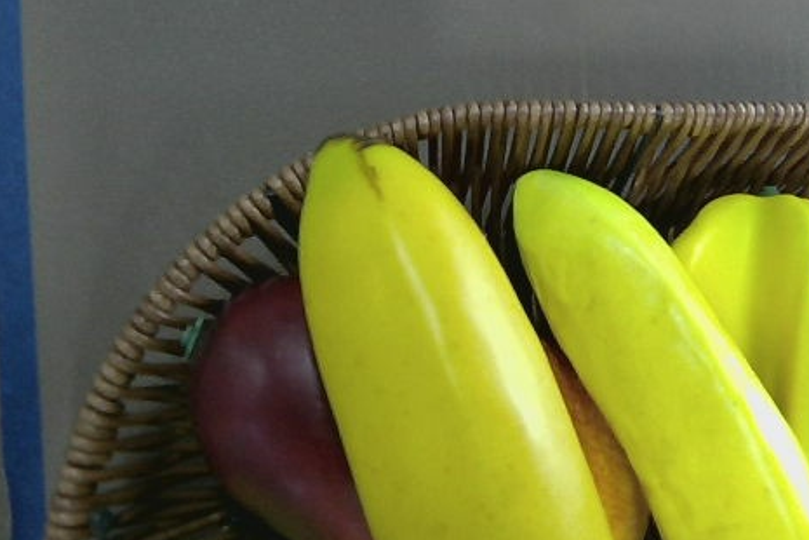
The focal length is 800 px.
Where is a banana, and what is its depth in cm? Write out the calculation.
Position in the image: (461, 443)
Edge pixels: (333, 410), (536, 337)
Size in the image = √((536 - 333)² + (410 - 337)²) = 216 px
Actual size ≈ 3.9 cm
Distance from the camera = focal length · actual size / size in the image = 800 · 3.9 / 216 = 14.4 cm
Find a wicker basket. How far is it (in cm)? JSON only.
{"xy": [136, 486], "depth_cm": 19.8}
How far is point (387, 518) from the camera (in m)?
0.137
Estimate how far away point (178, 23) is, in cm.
22.9
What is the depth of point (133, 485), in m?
0.197
